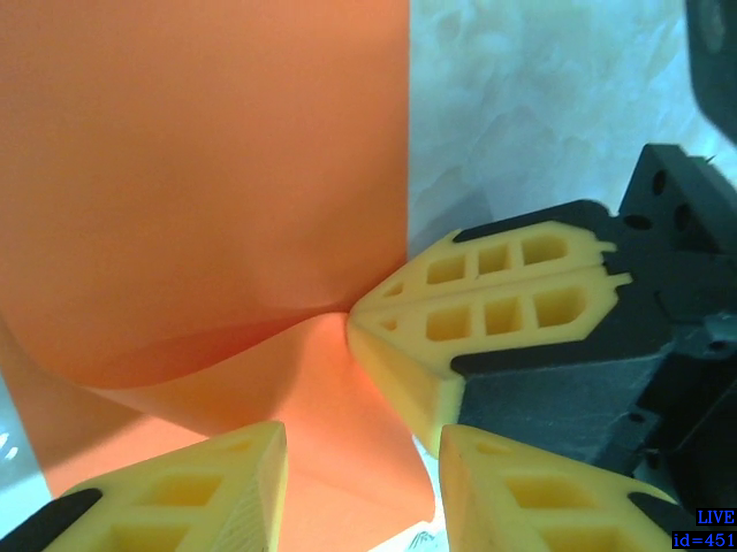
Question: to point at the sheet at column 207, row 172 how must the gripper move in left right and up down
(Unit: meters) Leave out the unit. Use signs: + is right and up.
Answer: [-0.033, 0.051]

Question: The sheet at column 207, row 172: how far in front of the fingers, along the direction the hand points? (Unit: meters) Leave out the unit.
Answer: 0.024

